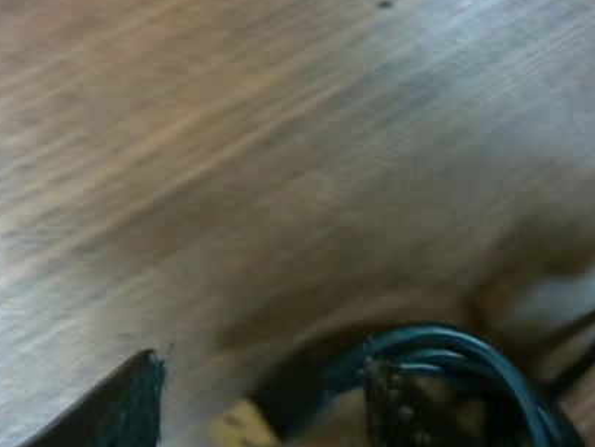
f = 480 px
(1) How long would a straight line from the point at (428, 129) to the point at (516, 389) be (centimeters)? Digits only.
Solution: 8
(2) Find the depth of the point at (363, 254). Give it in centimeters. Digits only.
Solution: 14
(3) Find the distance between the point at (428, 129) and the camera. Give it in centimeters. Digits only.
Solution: 14
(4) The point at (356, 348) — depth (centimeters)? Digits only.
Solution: 14
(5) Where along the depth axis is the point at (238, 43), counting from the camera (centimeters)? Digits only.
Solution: 12
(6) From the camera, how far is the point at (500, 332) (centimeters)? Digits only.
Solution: 16
